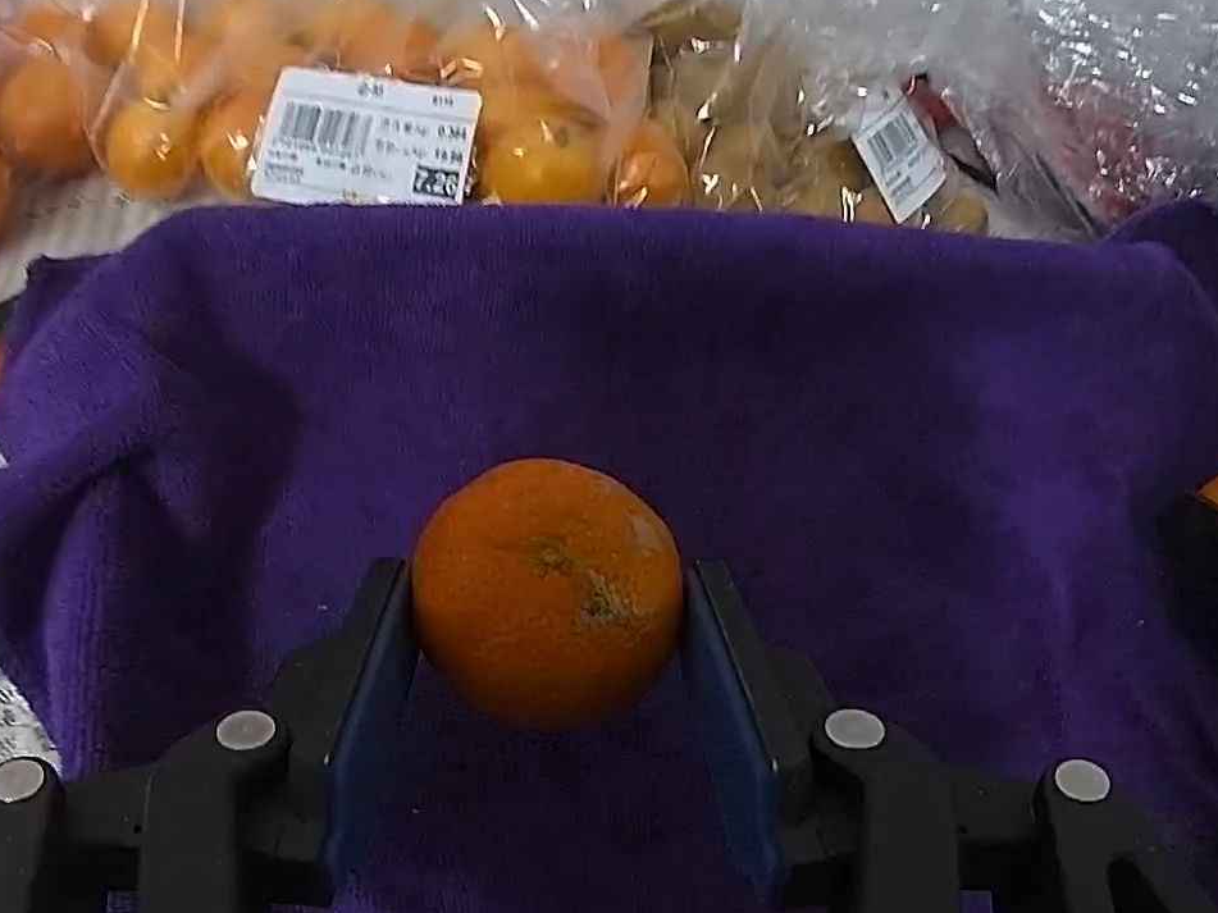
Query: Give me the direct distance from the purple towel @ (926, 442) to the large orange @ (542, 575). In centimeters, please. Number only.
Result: 13.4
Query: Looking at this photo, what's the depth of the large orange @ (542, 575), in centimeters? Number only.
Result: 10.3
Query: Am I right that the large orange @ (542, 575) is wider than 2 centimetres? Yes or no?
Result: yes
